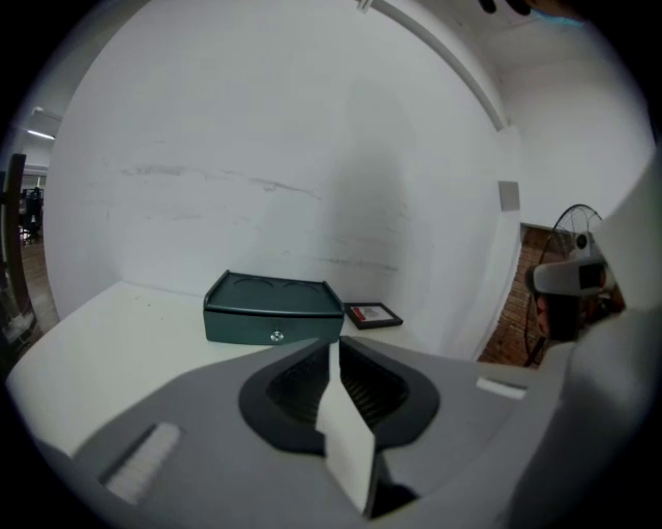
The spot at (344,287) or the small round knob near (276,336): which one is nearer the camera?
The small round knob near (276,336)
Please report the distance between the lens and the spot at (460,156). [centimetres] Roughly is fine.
~50 cm
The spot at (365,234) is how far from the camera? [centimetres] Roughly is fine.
~42 cm
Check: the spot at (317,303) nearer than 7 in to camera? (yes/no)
No
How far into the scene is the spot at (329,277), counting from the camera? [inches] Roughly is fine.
~16 in
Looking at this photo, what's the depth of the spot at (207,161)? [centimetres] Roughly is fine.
~24 cm
